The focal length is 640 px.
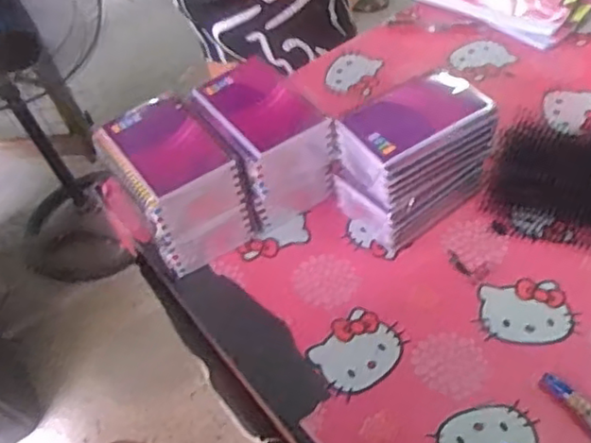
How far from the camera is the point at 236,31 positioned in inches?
45.17

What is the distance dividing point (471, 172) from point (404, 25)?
0.336m

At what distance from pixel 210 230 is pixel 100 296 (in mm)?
1292

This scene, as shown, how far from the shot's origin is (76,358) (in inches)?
67.26

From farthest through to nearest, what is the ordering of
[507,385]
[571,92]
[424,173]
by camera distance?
[571,92] → [424,173] → [507,385]

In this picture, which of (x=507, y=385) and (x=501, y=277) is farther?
(x=501, y=277)

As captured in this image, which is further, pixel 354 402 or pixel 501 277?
pixel 501 277

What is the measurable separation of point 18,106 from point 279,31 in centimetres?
85.3

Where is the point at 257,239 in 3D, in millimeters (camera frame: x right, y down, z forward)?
(-39, 20, 686)

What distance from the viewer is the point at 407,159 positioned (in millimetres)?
587

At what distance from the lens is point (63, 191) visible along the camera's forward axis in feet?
6.578

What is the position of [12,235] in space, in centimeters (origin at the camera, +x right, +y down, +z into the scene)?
(-90.8, 5.0, 213.6)

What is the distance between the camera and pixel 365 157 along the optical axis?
0.604 meters

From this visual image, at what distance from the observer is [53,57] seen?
1.740 metres

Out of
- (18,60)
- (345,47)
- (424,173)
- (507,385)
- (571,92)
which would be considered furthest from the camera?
(18,60)

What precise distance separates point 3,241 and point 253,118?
68.43 inches

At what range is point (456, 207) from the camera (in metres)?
0.676

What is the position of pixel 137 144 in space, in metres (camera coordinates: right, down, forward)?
(-0.154, -0.074, 0.649)

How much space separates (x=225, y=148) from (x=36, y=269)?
138.7 cm

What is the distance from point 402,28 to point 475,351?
0.508 metres

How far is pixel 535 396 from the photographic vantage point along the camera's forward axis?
0.532 meters

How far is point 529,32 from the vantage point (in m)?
0.848

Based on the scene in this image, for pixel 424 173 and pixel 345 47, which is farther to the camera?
pixel 345 47
